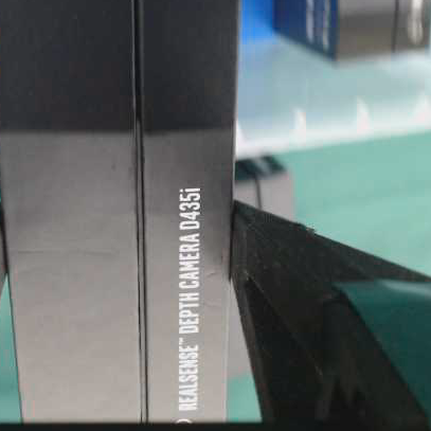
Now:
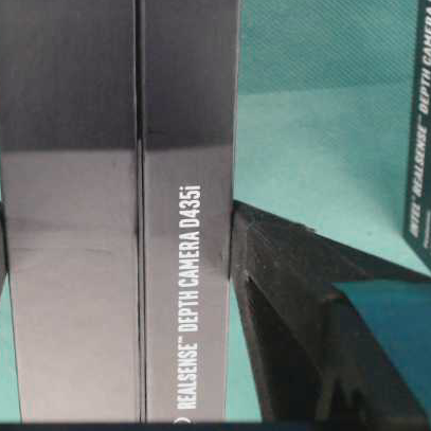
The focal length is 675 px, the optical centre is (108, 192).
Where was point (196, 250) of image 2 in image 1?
moved
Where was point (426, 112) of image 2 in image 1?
hidden
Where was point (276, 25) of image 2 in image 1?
hidden
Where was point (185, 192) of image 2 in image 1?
moved
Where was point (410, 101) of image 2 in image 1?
hidden
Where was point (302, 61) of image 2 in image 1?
hidden
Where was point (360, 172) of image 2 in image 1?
hidden
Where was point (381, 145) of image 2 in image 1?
hidden
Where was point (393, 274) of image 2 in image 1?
on the gripper
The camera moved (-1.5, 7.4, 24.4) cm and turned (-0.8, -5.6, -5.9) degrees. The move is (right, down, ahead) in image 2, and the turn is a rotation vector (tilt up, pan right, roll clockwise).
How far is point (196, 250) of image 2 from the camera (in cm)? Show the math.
Match in image 1: it moved, so can't triangulate
Depth by eye ≈ 14.9 cm
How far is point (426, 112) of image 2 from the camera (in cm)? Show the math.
Match in image 1: hidden, so can't triangulate
Depth by eye ≈ 24.5 cm
